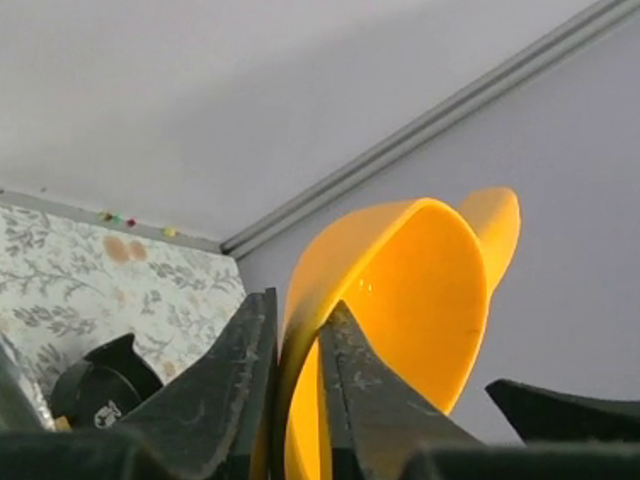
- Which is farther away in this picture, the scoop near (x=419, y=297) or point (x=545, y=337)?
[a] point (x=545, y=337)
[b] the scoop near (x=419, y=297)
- [a]
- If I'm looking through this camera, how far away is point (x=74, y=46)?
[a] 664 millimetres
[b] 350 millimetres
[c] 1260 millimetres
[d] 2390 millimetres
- [a]
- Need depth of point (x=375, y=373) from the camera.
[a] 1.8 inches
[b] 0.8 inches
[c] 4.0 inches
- [c]
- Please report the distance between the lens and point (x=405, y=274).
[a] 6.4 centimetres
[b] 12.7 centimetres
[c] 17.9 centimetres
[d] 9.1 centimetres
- [c]
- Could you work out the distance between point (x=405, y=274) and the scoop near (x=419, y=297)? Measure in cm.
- 0.7 centimetres
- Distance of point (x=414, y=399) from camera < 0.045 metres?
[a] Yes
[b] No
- [b]
